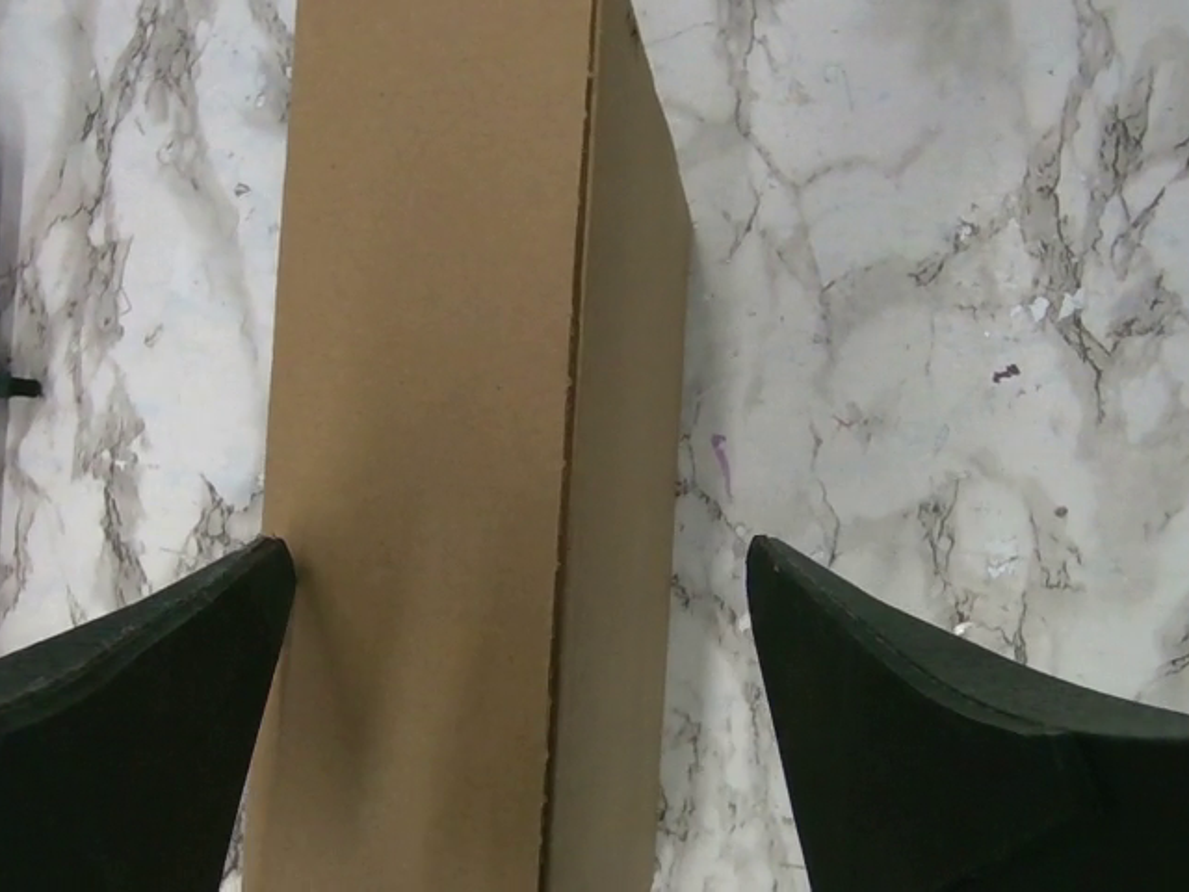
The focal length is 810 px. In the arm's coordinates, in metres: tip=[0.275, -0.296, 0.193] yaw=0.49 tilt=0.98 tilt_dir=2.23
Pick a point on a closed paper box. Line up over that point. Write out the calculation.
Closed paper box: pixel (448, 374)
Where the gripper would land: (516, 557)
Gap right in the image ~ -0.009 m
Gap up in the image ~ 0.033 m
Image right, in the arm's axes = (cos(yaw), sin(yaw)) = (cos(0.49), sin(0.49)) = (0.882, 0.471)
Image up, in the arm's axes = (-sin(yaw), cos(yaw)) = (-0.471, 0.882)
Move = gap right * image right + gap up * image up = -0.009 * (0.882, 0.471) + 0.033 * (-0.471, 0.882) = (-0.023, 0.025) m
Goal = tip + move = (0.275, -0.296) + (-0.023, 0.025) = (0.252, -0.271) m
Distance to move = sqrt((-0.023)**2 + 0.025**2) = 0.034 m
Lined up before the move (within 0.02 m)? 0.034 >= 0.02, so no
